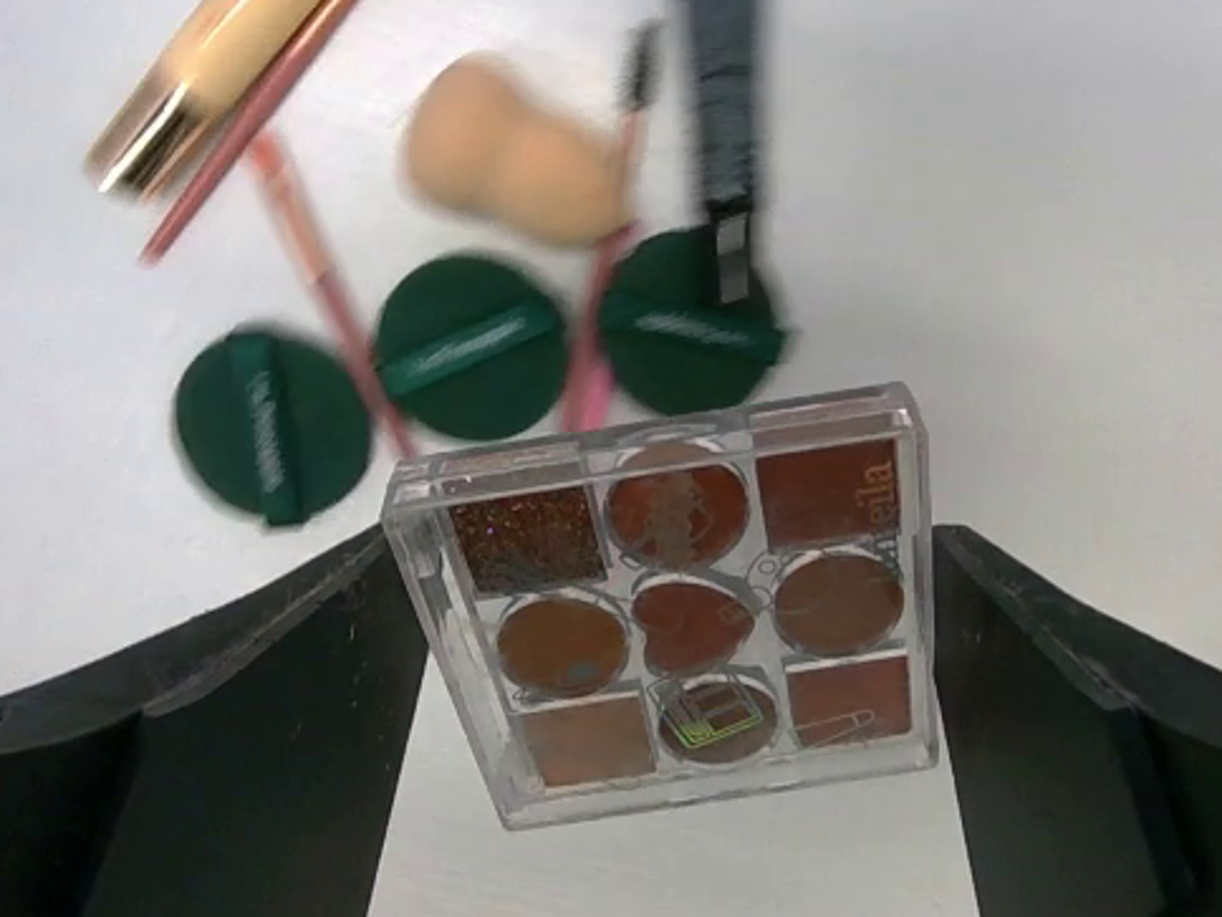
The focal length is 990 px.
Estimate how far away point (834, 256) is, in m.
0.28
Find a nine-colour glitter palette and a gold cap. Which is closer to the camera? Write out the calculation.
Nine-colour glitter palette: at (675, 612), depth ≈ 13.2 cm
Gold cap: at (160, 127), depth ≈ 24.3 cm
Comparison: 13.2 < 24.3
Closer: nine-colour glitter palette
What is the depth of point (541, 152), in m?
0.24
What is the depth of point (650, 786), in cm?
14.7
